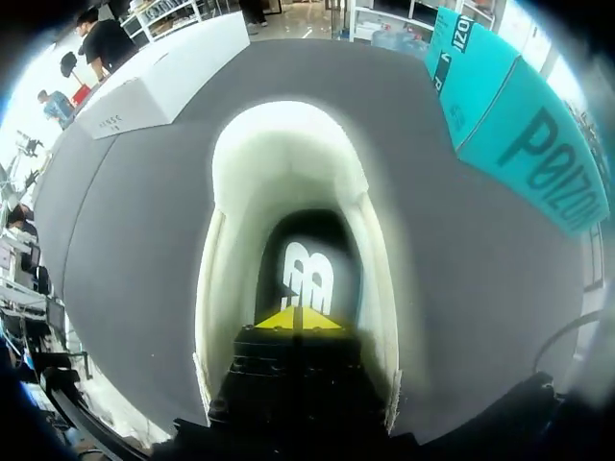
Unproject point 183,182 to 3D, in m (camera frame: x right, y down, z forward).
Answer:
(-0.126, -0.053, 0.187)

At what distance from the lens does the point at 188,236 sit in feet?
0.550

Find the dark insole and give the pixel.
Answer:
[309,264]

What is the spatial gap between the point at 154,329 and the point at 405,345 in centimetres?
22.6

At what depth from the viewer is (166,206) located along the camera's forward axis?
180 millimetres

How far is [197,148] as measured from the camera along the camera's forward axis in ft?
0.654

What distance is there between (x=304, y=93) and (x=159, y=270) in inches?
10.25

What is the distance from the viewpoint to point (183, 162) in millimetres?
196

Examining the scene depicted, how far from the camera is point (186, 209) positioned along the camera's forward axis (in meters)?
0.176

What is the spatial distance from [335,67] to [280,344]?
34.3cm

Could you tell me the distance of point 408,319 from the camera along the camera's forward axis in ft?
0.433

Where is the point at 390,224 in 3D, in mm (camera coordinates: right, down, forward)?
(74, -7, 155)

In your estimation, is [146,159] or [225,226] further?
[146,159]

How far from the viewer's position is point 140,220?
0.589 feet

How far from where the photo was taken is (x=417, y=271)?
0.467ft

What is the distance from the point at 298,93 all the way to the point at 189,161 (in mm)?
156

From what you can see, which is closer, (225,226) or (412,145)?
(225,226)
